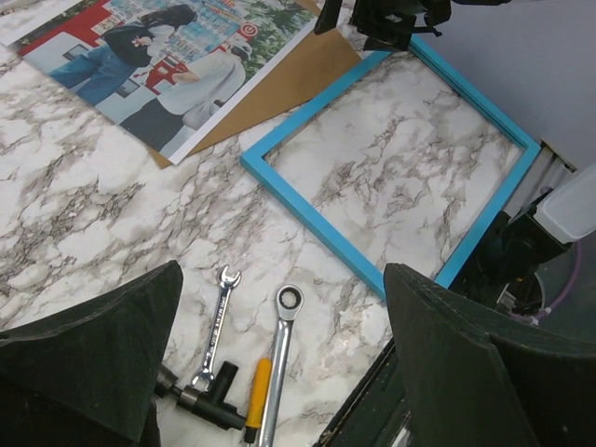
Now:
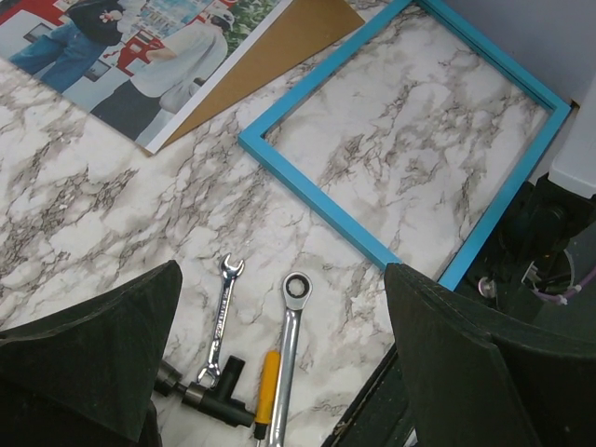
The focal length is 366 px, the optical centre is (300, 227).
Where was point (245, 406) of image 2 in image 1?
[237, 410]
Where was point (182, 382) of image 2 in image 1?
[178, 385]
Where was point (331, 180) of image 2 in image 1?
[323, 201]
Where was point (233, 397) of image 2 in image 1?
[225, 401]
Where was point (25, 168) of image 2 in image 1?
[39, 177]
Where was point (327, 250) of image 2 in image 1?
[318, 265]
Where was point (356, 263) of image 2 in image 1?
[345, 279]
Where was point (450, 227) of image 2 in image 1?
[432, 250]
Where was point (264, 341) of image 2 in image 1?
[256, 349]
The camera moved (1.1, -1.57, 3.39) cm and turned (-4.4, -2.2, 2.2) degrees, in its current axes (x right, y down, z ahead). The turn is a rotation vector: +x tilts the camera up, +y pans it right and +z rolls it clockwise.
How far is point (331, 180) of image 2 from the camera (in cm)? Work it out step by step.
In image 1: (323, 201)
Lens distortion: small
Without the rotation = (323, 201) rotated by (4.4, 2.2, -2.2) degrees = (336, 171)
Parallax in y = 171 - 180 = -9 px, too small to triangulate
Depth by eye ~ 49.4 cm
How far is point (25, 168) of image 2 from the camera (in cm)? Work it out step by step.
In image 1: (39, 177)
Lens distortion: small
Without the rotation = (39, 177) rotated by (4.4, 2.2, -2.2) degrees = (54, 159)
Parallax in x = 54 - 25 = 29 px
Pixels from centre = 54 - 300 = -246 px
Depth = (focal length * move right - pixels from centre * move ahead) / parallax = (366 * 1.1 - (-246) * 3.39) / 29 = (402.6 - (-833.94)) / 29 = 1236.54 / 29 = 42.6 cm
